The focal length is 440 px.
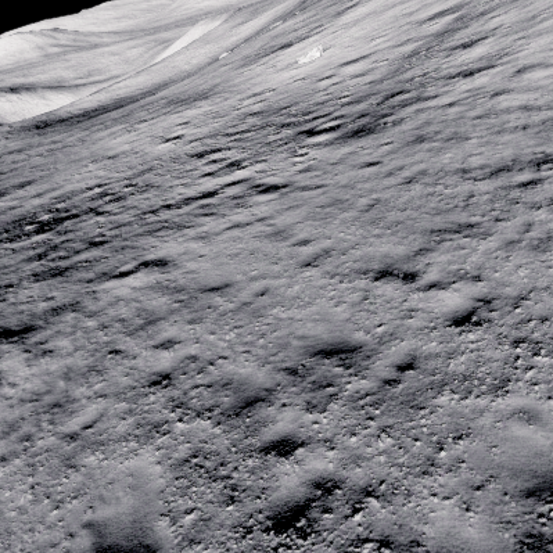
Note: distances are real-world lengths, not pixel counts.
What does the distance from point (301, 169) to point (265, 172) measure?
1692 mm

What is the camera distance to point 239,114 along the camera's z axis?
25438 millimetres

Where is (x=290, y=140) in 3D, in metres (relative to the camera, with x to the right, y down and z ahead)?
(0.63, -5.89, 18.52)

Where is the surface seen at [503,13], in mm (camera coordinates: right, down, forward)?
(11411, -13219, 20089)

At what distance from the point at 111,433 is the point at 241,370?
2.46m

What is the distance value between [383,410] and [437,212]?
5636mm

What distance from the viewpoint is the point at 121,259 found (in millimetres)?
14607

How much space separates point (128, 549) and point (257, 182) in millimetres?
12070

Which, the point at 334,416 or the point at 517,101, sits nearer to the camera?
the point at 334,416

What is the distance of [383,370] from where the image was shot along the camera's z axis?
288 inches

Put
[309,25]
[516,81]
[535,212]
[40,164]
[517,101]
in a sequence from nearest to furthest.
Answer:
[535,212]
[517,101]
[516,81]
[40,164]
[309,25]

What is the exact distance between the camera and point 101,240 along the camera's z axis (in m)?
16.6

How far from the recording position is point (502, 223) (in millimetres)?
9178

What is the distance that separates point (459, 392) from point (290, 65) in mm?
28931

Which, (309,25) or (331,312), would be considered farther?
(309,25)

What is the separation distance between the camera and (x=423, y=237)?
9.82m

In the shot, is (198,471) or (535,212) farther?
(535,212)

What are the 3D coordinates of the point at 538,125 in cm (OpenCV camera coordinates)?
(756, -436, 1181)

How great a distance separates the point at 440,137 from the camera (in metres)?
13.5

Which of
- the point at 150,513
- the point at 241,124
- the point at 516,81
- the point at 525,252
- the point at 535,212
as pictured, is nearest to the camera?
the point at 150,513

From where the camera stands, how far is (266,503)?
625 cm

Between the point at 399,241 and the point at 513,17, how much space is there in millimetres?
16965

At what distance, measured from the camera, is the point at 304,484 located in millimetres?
6265
